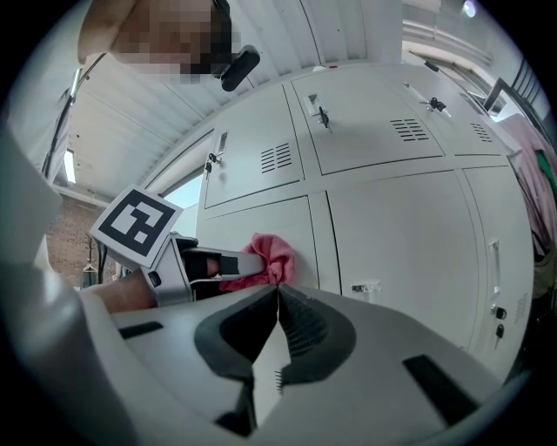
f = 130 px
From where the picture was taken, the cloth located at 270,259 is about 7 in away.
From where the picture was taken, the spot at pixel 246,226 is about 10 in away.
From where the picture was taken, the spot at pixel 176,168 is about 61 in away.
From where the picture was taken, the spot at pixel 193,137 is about 50 in away.
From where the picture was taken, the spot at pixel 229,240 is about 10 in away.
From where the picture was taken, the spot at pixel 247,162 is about 12 in away.
